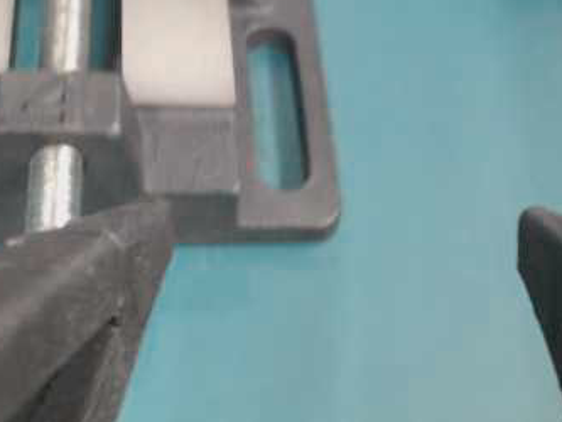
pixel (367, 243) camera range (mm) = 320
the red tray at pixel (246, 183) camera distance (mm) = No red tray visible.
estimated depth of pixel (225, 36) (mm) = 323
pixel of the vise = (70, 26)
